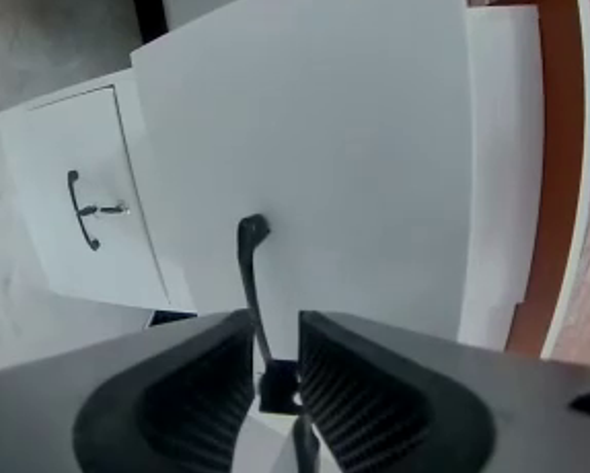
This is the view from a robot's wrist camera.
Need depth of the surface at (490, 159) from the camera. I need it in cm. Around 27.4 cm.
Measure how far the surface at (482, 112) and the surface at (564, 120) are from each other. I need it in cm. The distance is about 7.8 cm.
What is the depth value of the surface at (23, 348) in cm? It's roughly 41.8 cm from the lens.
